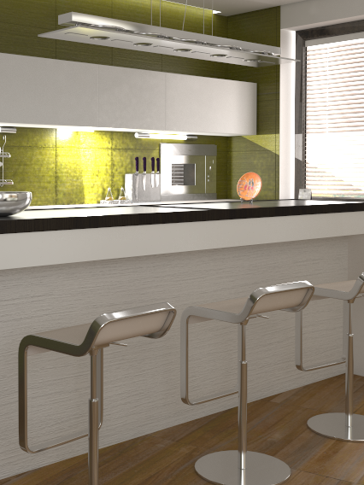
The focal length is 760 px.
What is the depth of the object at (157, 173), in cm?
584.1
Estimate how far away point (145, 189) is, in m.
5.750
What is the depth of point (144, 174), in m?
5.745
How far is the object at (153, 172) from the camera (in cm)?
580.8
